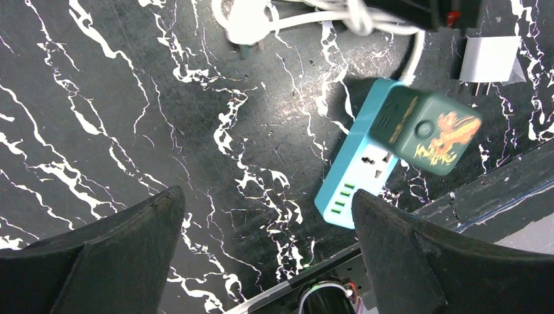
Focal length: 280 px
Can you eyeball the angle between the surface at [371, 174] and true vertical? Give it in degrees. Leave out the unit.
87
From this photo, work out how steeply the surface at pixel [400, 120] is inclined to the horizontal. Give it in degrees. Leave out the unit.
84
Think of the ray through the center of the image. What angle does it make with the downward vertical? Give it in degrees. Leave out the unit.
23
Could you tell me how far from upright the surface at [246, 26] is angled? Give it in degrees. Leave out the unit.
90
